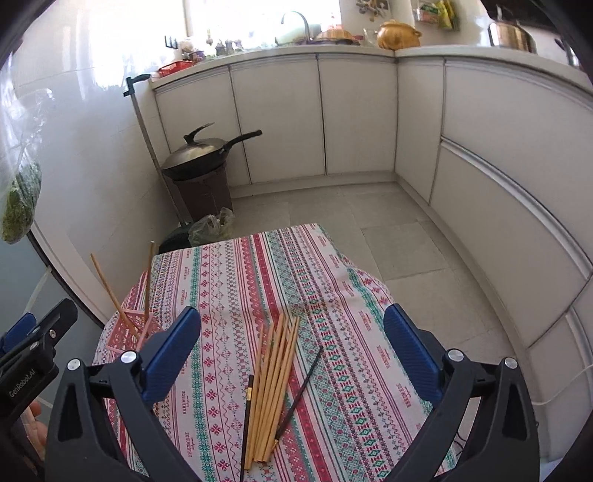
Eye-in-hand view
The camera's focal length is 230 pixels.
the striped patterned tablecloth at pixel (333, 370) camera depth:
289 millimetres
the surface at (451, 158) distance from lens:
641 millimetres
the surface at (116, 172) depth from viewpoint:
609 millimetres
the surface at (338, 352) depth value:
311 millimetres
the surface at (293, 418) z distance from camera:
241 millimetres
estimated 3D distance, the surface at (277, 165) to the surface at (293, 418):
1102 millimetres
the surface at (277, 165) z-depth:
1132 millimetres
